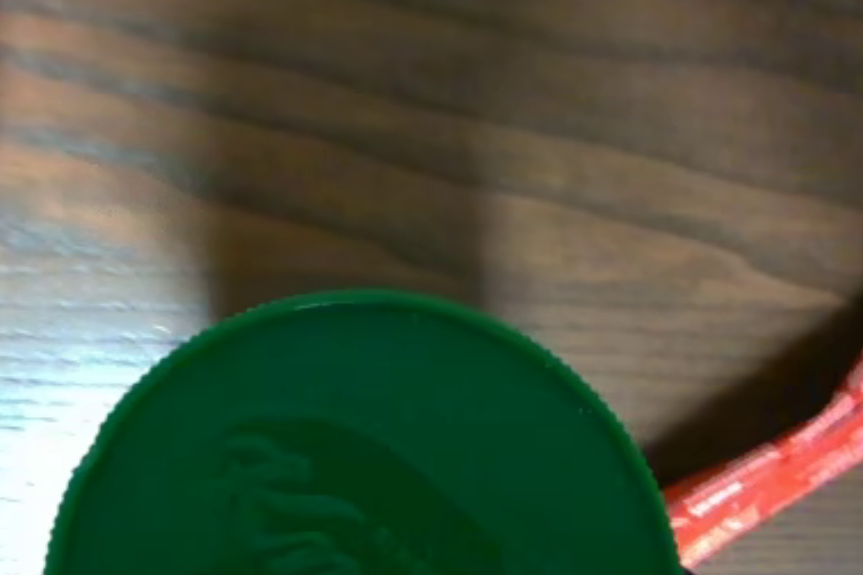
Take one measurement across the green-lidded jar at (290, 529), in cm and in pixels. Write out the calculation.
Actual span ≈ 5.9 cm
Opposite edges: (55, 529), (667, 529)
Apparent span = 667 - 55 = 612 px
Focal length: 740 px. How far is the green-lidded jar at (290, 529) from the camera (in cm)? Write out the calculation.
Distance = focal length · actual span / apparent span = 740 · 5.9 / 612 = 7.1 cm
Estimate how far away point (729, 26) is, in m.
0.161
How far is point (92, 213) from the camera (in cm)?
15.3
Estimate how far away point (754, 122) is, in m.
0.167
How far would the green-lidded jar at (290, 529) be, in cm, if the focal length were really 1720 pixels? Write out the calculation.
Distance = focal length · actual span / apparent span = 1720 · 5.9 / 612 = 16.6 cm
